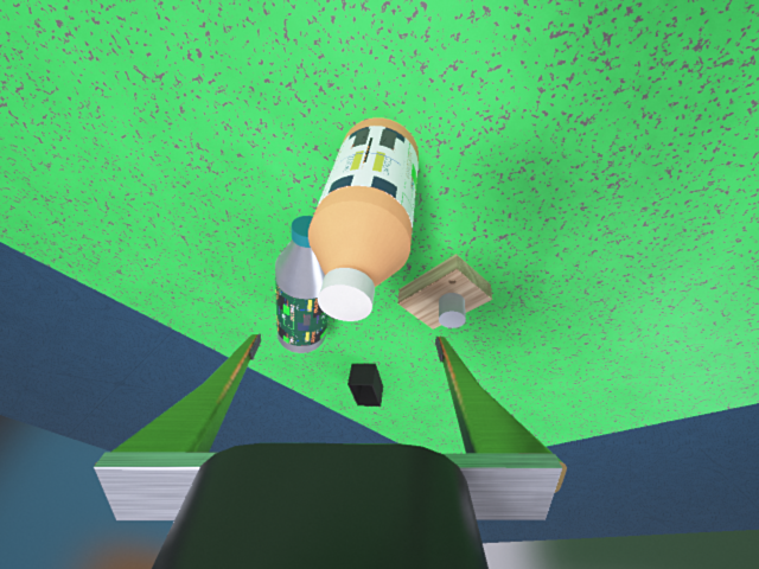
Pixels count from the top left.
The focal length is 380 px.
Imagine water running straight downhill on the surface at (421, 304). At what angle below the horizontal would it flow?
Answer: 0°
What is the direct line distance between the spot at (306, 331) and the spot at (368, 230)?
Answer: 23.0 cm
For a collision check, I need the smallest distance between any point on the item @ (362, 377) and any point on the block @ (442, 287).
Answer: 14.3 cm
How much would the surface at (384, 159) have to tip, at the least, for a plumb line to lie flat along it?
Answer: 0°
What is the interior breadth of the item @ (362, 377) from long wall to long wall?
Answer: 3.4 cm
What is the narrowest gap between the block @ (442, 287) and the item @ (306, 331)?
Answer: 7.3 cm
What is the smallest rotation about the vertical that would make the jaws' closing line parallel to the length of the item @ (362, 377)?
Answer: 78°
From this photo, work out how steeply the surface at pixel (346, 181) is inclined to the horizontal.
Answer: 90°
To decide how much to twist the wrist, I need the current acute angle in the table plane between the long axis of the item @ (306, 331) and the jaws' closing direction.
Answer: 81°
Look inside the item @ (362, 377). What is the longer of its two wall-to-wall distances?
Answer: 6.2 cm
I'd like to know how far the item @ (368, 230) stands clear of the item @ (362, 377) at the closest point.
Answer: 29.3 cm
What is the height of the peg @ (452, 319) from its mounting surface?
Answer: 2.5 cm
